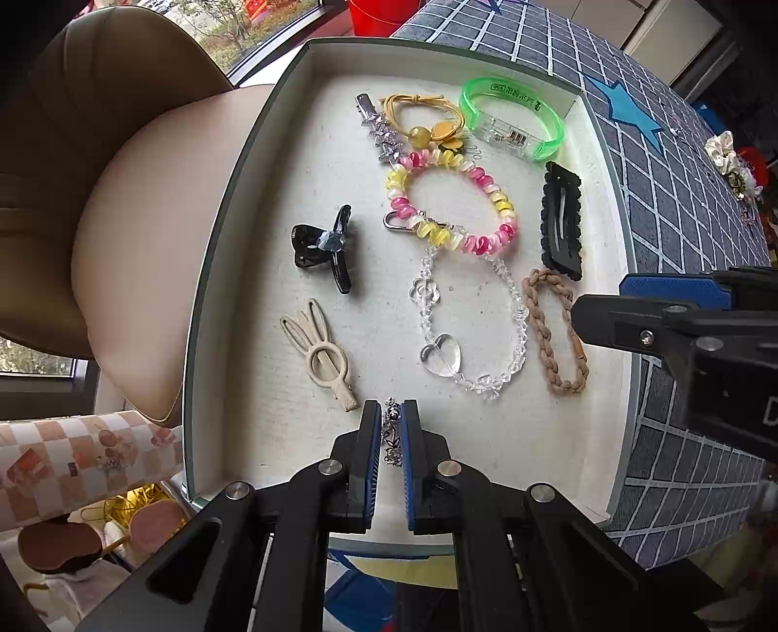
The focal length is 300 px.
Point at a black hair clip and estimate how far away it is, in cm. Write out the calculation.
Position in the image: (314, 246)
Endpoints: (294, 249), (343, 249)
Size in the image = 343 - 294 = 49 px
Real size: about 2.2 cm
Distance = focal length * real size / size in the image = 300 * 2.2 / 49 = 13.5 cm
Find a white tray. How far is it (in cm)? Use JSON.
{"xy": [257, 420], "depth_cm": 13.7}
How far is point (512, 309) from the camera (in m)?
0.146
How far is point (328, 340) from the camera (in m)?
0.139
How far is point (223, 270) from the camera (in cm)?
12.4
